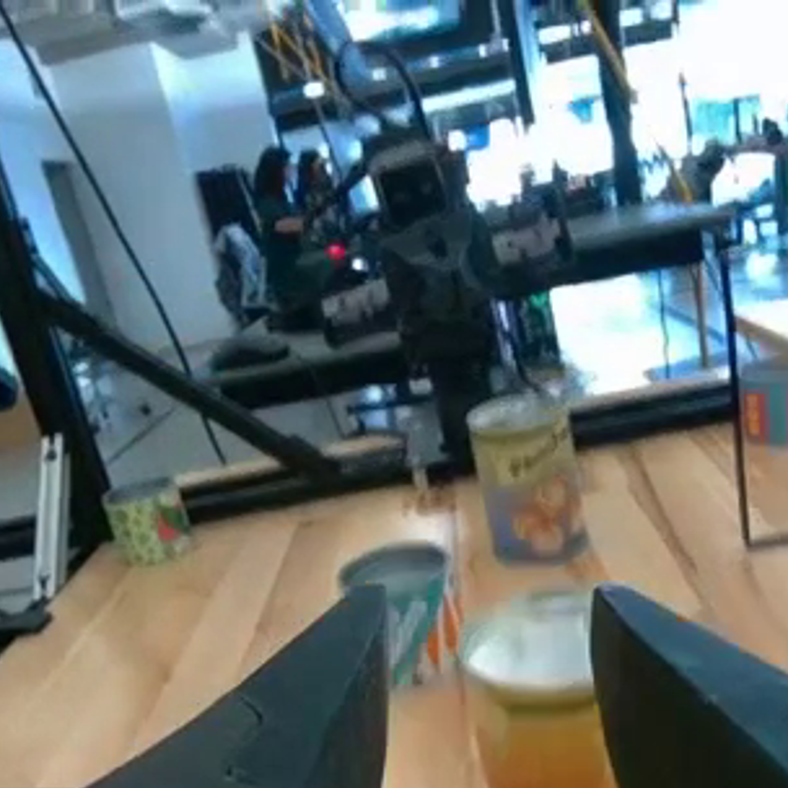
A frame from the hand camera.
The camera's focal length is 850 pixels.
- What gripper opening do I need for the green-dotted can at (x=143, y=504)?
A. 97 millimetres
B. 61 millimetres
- B. 61 millimetres
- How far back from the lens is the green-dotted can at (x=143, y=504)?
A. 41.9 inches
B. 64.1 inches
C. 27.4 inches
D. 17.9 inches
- C. 27.4 inches
